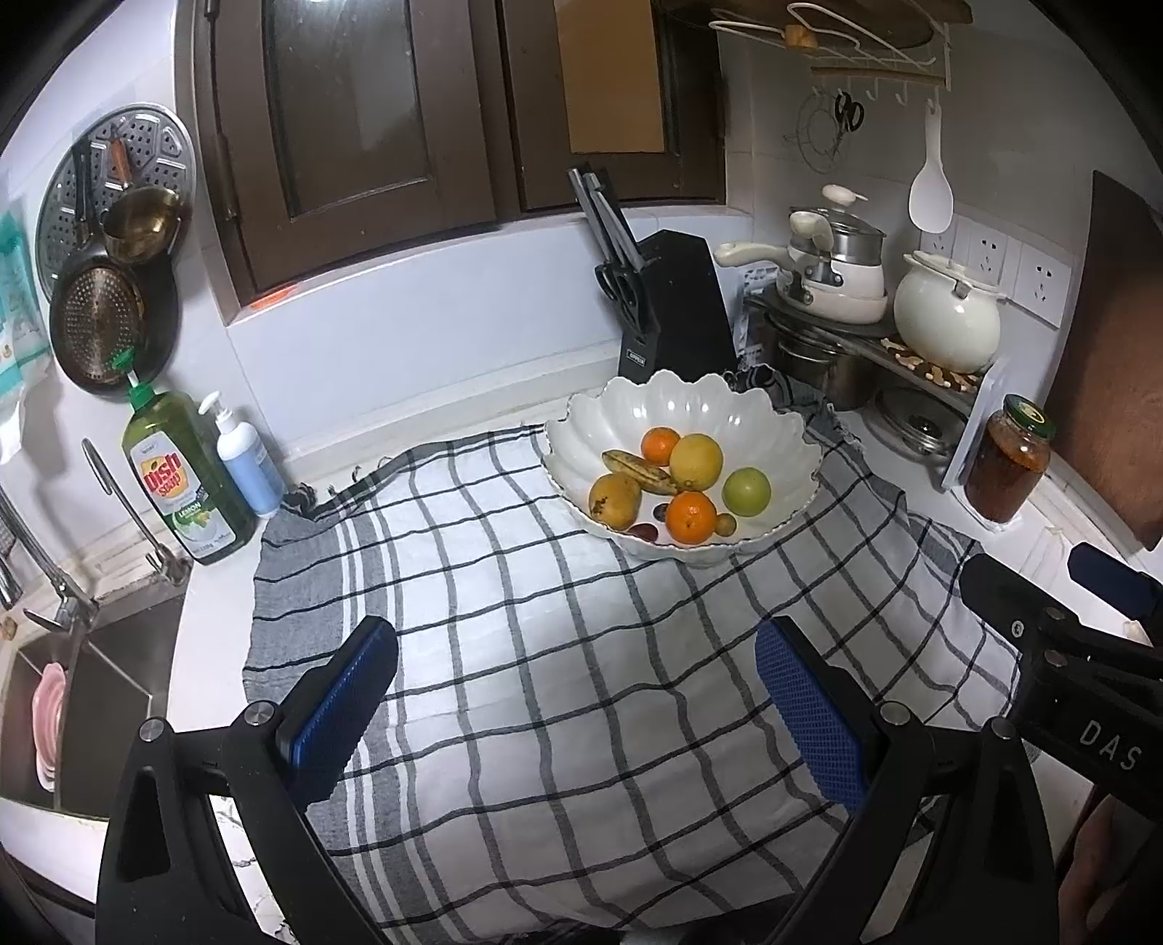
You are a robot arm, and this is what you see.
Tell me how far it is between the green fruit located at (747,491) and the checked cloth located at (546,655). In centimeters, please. ~24.0 cm
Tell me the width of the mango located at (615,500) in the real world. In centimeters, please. ~4.8 cm
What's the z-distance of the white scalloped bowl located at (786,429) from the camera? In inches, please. ~18.0 in
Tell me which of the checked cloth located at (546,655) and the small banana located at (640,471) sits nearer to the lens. The checked cloth
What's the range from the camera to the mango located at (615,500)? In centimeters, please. ~40.7 cm
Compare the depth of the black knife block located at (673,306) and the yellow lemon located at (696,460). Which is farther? The black knife block
